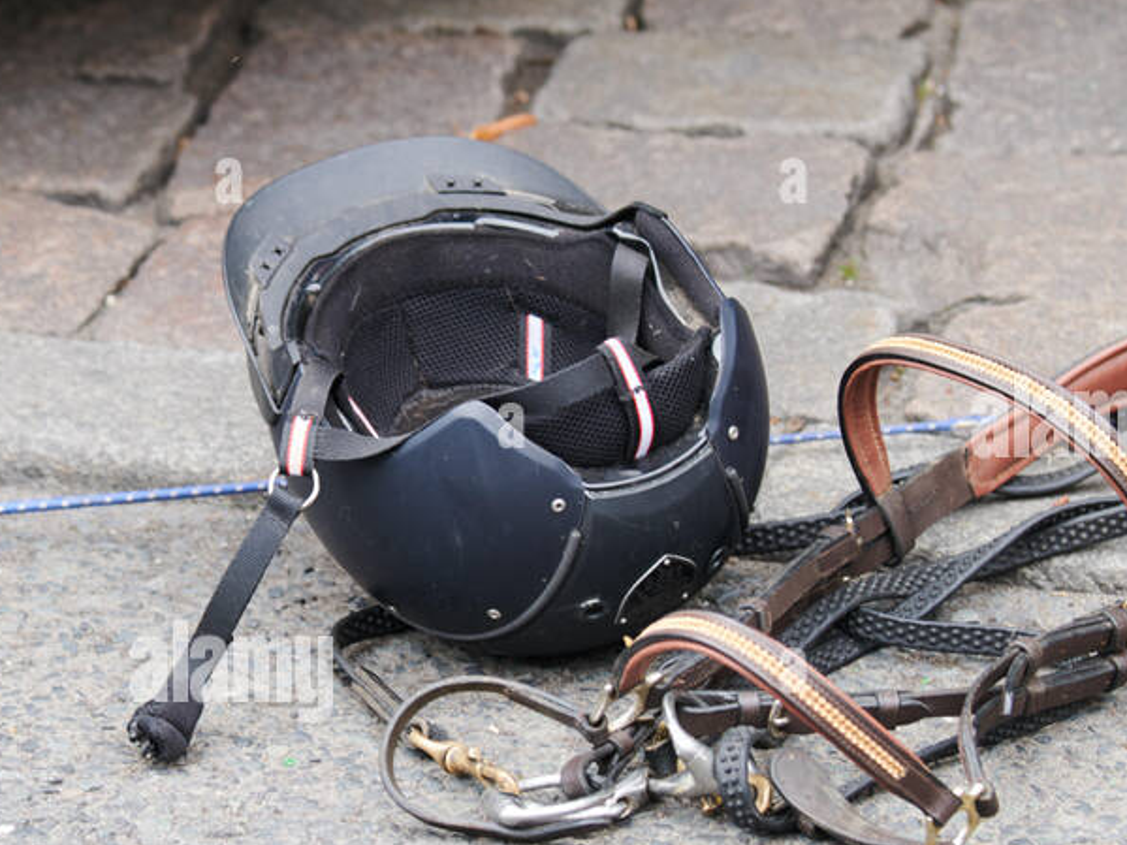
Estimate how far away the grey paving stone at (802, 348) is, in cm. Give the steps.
Edge pixels: (752, 326), (897, 326)
Actual size: about 19.6 cm
Size in pixels = 897 - 752 = 145 px
Focal length: about 2260 px
Distance from the camera = focal length * actual size / size in pixels = 2260 * 19.6 / 145 = 305.5 cm
